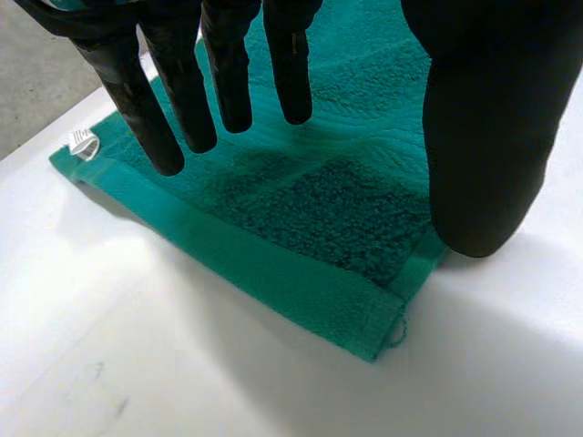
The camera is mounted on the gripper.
[request] What depth would a depth sensor at the camera report for the spot at pixel (35, 76)?
[reply] about 53.2 cm
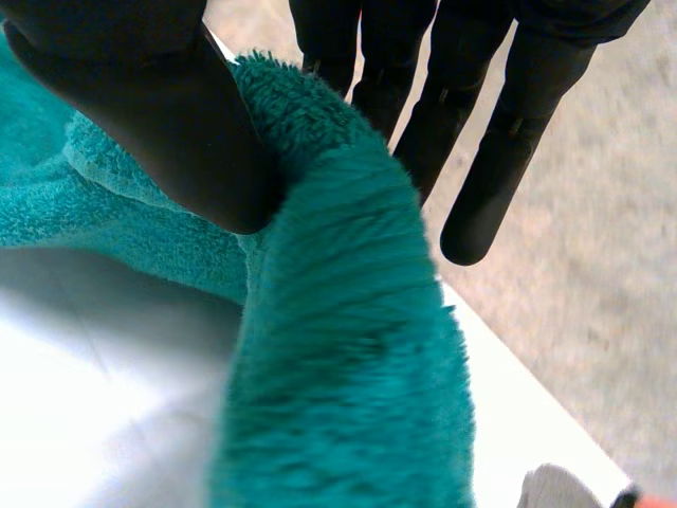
[request] What depth would a depth sensor at the camera report for the spot at pixel (664, 218)?
[reply] about 52.2 cm
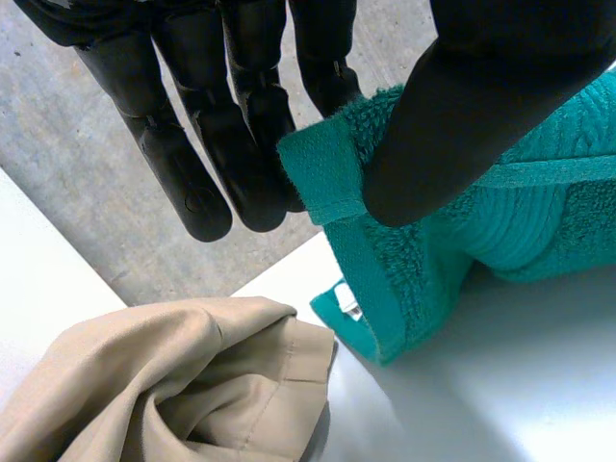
[request] What depth would a depth sensor at the camera report for the spot at pixel (314, 278)?
[reply] about 48.4 cm
